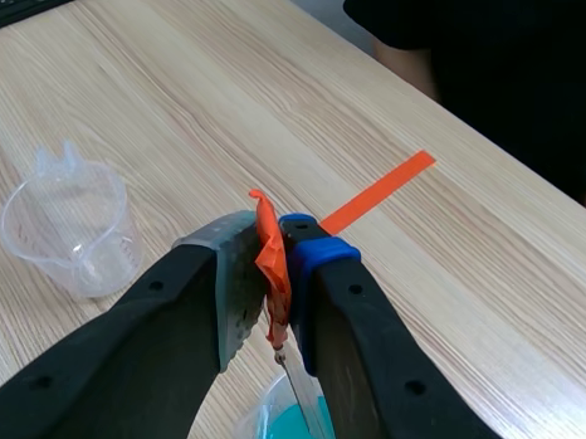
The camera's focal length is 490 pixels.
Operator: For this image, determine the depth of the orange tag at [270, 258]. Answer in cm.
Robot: 11.0 cm.
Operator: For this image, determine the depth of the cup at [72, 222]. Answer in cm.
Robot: 46.9 cm.
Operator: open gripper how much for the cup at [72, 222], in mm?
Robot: 114 mm.
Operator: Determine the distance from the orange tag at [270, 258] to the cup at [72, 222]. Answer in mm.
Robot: 425 mm.
